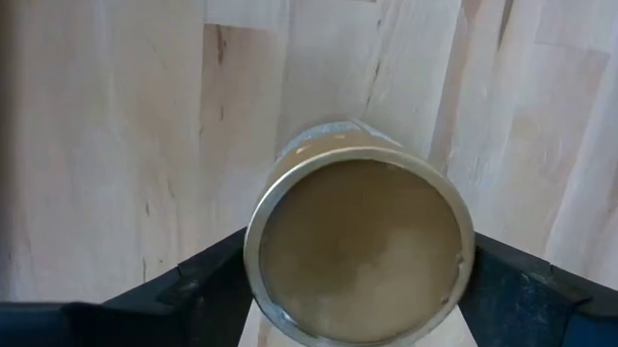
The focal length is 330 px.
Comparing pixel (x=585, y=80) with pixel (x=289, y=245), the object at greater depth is pixel (x=585, y=80).
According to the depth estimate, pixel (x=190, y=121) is 18.3 centimeters from the camera.
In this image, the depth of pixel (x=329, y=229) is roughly 8.5 centimeters.
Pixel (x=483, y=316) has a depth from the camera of 8.0 centimeters.
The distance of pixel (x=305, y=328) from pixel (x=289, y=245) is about 2.4 centimeters.
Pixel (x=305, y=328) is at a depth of 8.9 centimeters.
